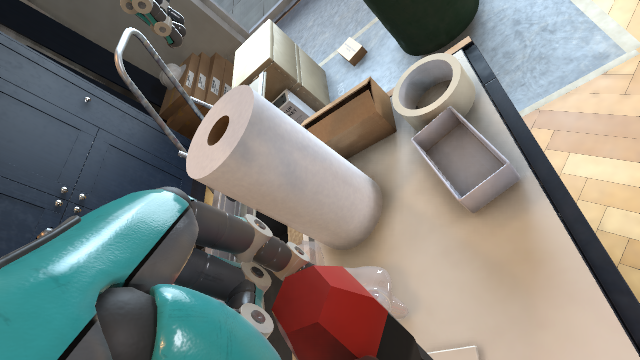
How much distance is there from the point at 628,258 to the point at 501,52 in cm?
98.1

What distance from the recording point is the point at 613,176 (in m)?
1.15

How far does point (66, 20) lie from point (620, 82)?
4088 mm

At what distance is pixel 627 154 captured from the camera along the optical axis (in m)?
1.15

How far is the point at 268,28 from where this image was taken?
217.8 centimetres

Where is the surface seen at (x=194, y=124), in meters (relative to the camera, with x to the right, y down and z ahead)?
(-1.126, -0.498, 3.365)

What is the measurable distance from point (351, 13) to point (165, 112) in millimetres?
1812

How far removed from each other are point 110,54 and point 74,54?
0.34 m

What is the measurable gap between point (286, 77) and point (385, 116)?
62.58 inches

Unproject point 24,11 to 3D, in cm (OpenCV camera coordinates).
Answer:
(-245.1, -139.8, 311.0)

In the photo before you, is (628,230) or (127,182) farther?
(127,182)

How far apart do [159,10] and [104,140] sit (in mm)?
2602

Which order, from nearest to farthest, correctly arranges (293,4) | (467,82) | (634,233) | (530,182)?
(530,182) → (467,82) → (634,233) → (293,4)

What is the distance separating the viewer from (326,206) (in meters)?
0.49

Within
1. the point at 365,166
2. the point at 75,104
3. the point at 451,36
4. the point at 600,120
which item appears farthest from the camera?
the point at 75,104

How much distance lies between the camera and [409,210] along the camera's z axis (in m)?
0.53

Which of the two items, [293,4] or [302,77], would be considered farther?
[293,4]

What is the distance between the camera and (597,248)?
0.36 meters

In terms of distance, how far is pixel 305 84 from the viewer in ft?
7.17

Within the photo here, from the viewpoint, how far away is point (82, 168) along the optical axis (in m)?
2.26

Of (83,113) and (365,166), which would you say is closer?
(365,166)

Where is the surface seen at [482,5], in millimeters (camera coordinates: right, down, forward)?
(798, -857, 1841)

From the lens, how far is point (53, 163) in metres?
2.14
